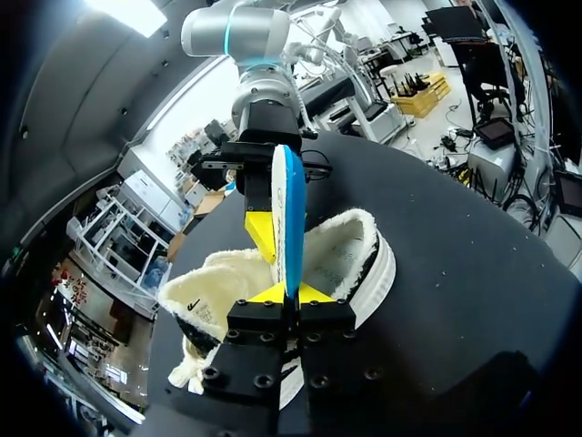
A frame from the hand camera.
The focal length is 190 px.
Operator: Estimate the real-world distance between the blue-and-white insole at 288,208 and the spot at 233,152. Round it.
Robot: 11 centimetres
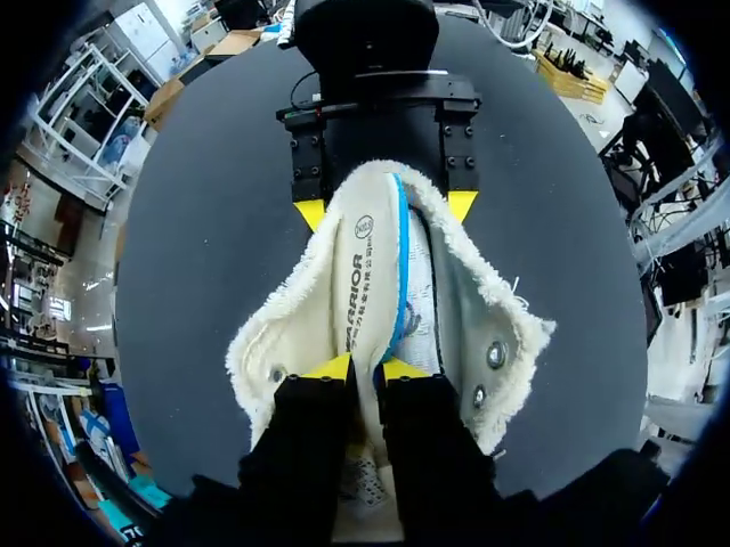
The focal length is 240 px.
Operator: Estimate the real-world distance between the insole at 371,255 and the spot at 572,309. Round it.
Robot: 18 centimetres
